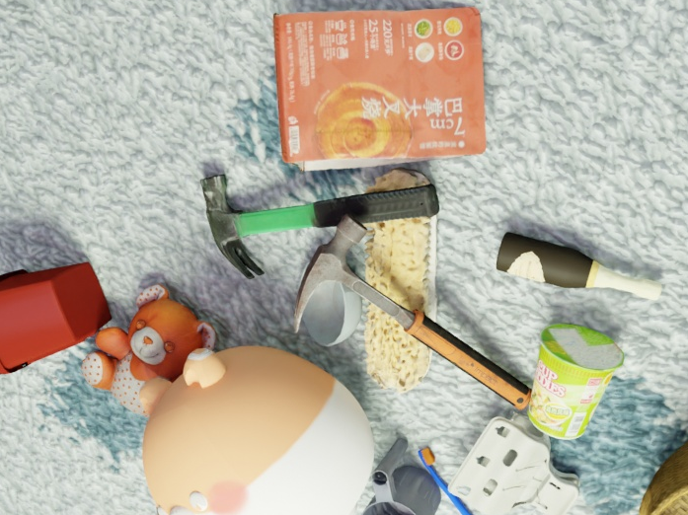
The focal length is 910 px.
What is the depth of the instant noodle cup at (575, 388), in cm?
104.5
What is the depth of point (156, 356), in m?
1.13
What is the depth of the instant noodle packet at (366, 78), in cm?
98.9
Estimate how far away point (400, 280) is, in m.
1.04
